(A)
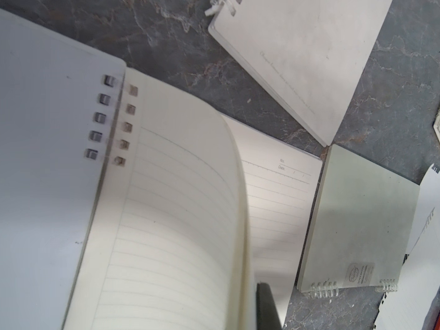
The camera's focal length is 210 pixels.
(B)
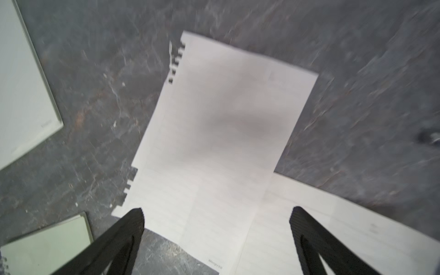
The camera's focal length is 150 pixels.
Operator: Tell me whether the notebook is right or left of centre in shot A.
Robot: Right
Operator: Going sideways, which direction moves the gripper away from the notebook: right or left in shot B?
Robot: Right
